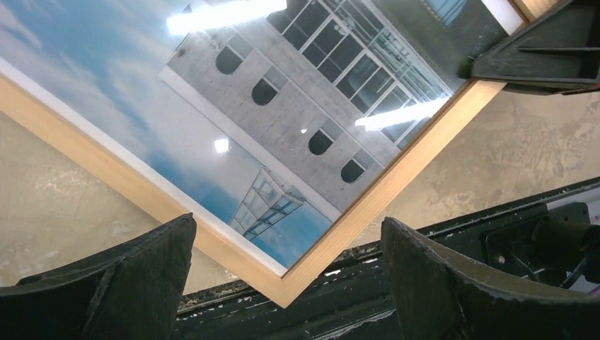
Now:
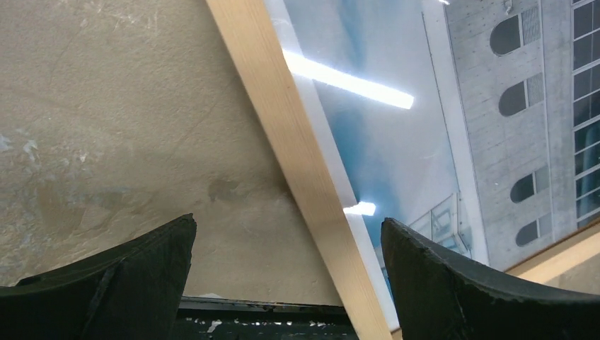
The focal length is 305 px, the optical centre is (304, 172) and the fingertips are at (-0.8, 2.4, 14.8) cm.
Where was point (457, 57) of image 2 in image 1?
[202, 90]
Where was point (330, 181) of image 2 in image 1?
[164, 193]
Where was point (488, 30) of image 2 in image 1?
[212, 65]
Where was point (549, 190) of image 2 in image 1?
[346, 134]
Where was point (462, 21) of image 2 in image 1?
[191, 70]
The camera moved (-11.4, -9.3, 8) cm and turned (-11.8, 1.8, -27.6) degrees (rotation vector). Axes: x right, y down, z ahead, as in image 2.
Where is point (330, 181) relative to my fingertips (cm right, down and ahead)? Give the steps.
Match in image 1: (164, 193)
Lens distortion: small
With the camera's turn undone = (164, 193) rotated by (11.8, -1.8, 27.6) degrees = (170, 59)
Parallax in x = 170 - 330 = -160 px
Pixels from centre = 170 - 304 = -134 px
Depth = (focal length * move right - pixels from centre * move ahead) / parallax = (305 * (-11.4) - (-134) * 8) / (-160) = (-3477 - (-1072)) / (-160) = -2405 / (-160) = 15.0 cm
Right of the camera = (x - centre x) * depth / focal length = (330 - 304) * 15.0 / 305 = 1.3 cm
Down from the camera = (y - centre y) * depth / focal length = (181 - 172) * 15.0 / 305 = 0.4 cm
From the fingertips = (right, down, depth) - fingertips = (1.3, 0.4, 15.0) - (-0.8, 2.4, 14.8) = (2.1, -2.0, 0.2) cm
Would closing now pinch that exact spot? no
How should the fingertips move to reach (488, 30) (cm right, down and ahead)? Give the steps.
Match in image 1: (212, 65)
Lens distortion: small
With the camera's turn undone = (212, 65) rotated by (11.8, -1.8, 27.6) degrees = (274, -50)
Parallax in x = 274 - 488 = -214 px
Pixels from centre = 274 - 304 = -30 px
Depth = (focal length * move right - pixels from centre * move ahead) / parallax = (305 * (-11.4) - (-30) * 8) / (-214) = (-3477 - (-240)) / (-214) = -3237 / (-214) = 15.1 cm
Right of the camera = (x - centre x) * depth / focal length = (488 - 304) * 15.1 / 305 = 9.1 cm
Down from the camera = (y - centre y) * depth / focal length = (30 - 172) * 15.1 / 305 = -7.0 cm
From the fingertips = (right, down, depth) - fingertips = (9.1, -7.0, 15.1) - (-0.8, 2.4, 14.8) = (9.9, -9.4, 0.3) cm
Would closing now pinch that exact spot? no
